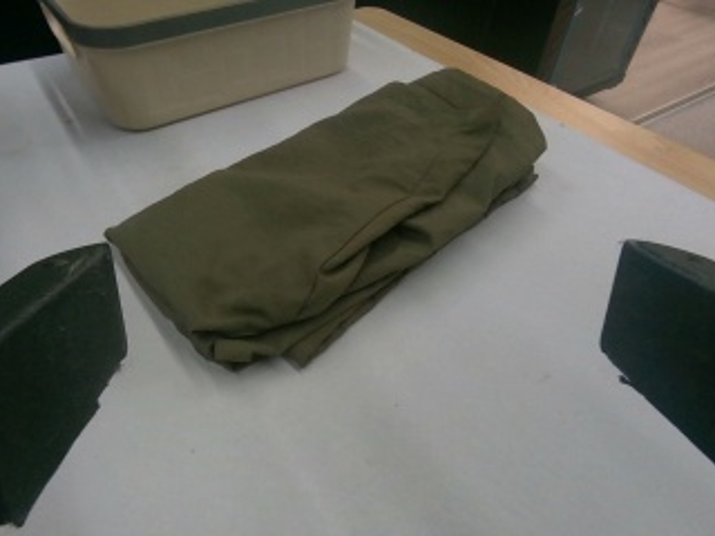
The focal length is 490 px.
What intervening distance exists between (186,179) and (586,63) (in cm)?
179.0

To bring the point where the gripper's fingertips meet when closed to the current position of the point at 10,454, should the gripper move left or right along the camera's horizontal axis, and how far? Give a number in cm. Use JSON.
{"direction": "left", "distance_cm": 4.4}

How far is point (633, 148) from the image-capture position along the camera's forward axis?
0.472m

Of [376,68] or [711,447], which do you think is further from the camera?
[376,68]

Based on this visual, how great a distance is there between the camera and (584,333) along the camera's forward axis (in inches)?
11.17

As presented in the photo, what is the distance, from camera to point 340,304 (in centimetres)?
26.8

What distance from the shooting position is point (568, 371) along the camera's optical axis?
26.5 cm

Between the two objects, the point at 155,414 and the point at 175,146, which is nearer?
the point at 155,414

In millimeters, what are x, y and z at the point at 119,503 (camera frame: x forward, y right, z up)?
(202, -102, -101)

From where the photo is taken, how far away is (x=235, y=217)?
0.299 meters

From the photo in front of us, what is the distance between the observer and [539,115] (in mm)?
467

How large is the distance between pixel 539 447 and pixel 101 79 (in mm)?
396

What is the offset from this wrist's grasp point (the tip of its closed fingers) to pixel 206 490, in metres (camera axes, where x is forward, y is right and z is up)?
(0.095, -0.068, -0.091)

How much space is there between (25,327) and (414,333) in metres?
0.231

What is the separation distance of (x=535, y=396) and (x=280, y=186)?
19.1 cm

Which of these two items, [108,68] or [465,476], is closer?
[465,476]

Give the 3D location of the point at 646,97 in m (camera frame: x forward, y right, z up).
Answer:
(2.087, 1.201, 0.713)

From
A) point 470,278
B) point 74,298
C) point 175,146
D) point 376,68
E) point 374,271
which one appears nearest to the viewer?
point 74,298

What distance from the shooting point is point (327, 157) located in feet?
1.144

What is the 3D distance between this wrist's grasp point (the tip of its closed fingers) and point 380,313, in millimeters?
174

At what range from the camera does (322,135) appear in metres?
0.368

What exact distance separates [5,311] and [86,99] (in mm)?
468

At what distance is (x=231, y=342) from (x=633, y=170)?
35.1 centimetres

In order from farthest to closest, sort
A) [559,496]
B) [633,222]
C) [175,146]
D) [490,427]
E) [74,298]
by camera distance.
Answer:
[175,146] → [633,222] → [490,427] → [559,496] → [74,298]

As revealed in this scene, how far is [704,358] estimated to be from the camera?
74 millimetres

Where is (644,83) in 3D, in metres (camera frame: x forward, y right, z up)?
(2.180, 1.245, 0.803)

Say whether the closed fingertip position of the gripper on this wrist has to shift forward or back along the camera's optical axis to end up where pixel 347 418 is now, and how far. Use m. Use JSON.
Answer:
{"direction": "forward", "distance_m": 0.124}
